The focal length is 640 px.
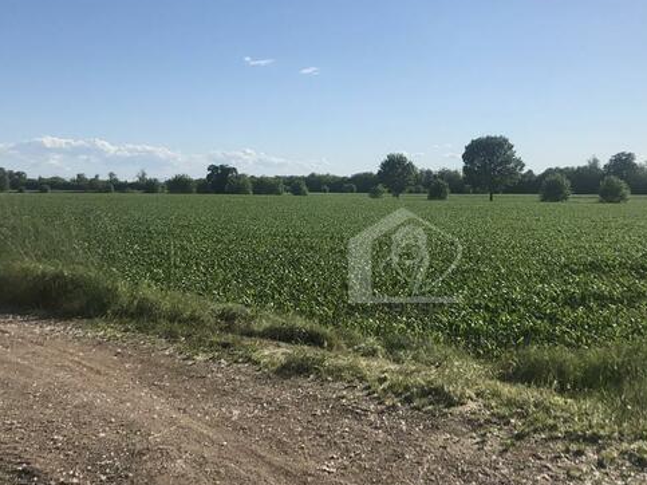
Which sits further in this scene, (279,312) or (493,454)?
(279,312)

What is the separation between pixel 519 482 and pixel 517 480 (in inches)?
2.0

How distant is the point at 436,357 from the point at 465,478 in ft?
14.0

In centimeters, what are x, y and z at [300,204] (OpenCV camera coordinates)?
(-235, -421, 7245)

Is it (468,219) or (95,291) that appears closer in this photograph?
(95,291)

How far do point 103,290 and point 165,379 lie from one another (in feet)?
15.3

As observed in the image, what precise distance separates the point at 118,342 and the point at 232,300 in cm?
337

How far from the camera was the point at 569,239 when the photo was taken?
28454 mm

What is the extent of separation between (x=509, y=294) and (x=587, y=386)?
18.7 ft

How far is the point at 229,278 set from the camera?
596 inches

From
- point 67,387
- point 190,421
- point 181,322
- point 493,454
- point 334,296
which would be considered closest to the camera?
point 493,454

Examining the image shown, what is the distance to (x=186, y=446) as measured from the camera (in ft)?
17.1

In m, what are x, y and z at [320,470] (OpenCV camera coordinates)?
(-0.01, 1.68, 4.71)

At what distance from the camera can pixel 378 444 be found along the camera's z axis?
5.22m

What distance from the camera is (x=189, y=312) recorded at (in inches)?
412

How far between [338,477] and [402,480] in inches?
18.2

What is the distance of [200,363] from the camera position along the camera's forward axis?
26.2 feet

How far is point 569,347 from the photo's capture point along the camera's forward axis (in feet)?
31.0

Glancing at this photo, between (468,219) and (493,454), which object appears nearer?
(493,454)

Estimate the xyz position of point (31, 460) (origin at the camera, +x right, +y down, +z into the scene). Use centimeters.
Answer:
(-214, 162, 504)

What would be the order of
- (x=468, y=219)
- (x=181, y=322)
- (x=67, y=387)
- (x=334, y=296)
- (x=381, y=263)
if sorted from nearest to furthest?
1. (x=67, y=387)
2. (x=181, y=322)
3. (x=334, y=296)
4. (x=381, y=263)
5. (x=468, y=219)

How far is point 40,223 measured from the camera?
52.2 feet

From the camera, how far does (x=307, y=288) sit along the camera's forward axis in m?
13.7
